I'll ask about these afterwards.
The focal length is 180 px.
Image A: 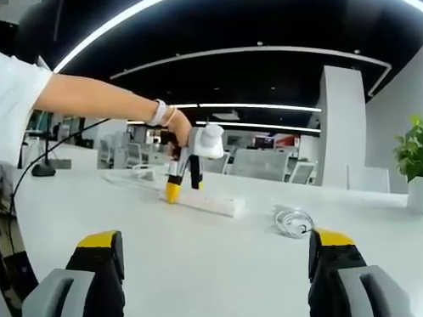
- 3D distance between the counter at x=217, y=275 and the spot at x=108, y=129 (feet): 17
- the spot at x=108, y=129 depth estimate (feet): 14
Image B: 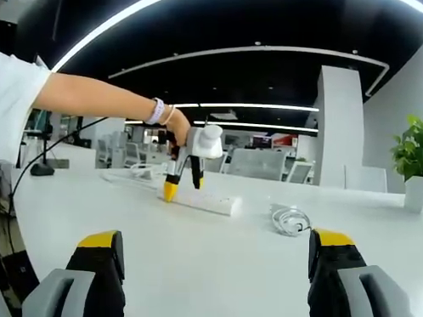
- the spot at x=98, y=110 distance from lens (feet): 1
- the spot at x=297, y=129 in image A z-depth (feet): 16
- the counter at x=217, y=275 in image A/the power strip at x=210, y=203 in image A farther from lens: power strip
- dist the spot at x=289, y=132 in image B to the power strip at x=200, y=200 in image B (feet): 17
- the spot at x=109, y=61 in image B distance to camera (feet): 11
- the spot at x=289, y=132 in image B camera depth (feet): 16
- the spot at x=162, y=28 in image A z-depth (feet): 8
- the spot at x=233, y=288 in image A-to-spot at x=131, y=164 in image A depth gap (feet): 11
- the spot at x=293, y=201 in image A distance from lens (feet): 2
